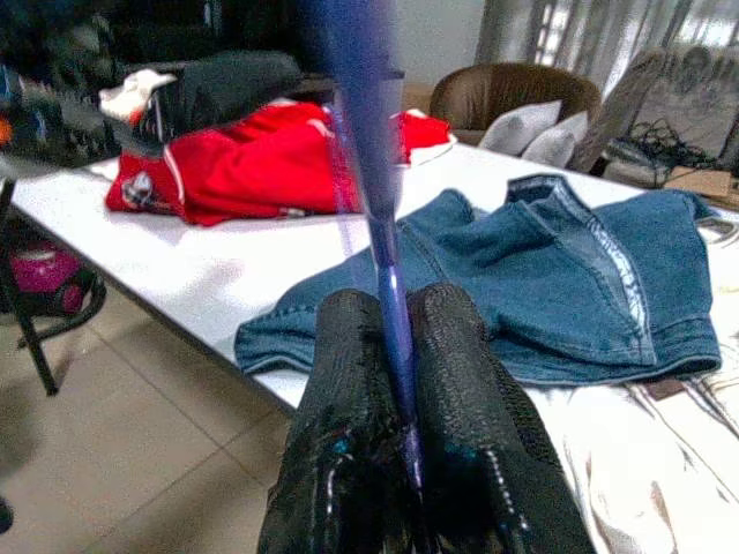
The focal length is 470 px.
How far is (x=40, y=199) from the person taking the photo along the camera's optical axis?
493 mm

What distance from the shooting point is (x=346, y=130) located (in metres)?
0.070

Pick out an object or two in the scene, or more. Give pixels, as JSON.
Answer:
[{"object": "blue hanger", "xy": [372, 195]}]

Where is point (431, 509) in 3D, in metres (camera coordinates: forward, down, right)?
(0.064, 0.032, 0.008)

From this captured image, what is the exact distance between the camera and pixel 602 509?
0.247m

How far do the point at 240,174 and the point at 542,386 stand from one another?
367 mm

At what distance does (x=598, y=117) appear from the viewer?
101.1 cm

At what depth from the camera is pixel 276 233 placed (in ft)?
1.638

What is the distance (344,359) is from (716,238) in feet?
1.888

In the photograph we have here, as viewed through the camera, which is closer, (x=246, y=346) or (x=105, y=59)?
(x=105, y=59)

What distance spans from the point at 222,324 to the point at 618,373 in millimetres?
281

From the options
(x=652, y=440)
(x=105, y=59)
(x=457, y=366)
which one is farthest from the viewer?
(x=652, y=440)

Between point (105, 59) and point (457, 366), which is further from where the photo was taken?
point (105, 59)

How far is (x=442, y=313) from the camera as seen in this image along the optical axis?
0.080 metres

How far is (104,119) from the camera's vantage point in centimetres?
19.7

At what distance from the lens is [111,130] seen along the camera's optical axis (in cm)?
19.8

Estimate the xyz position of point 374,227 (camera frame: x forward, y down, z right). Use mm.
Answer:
(80, -8, 1)

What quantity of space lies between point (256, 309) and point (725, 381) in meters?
0.344
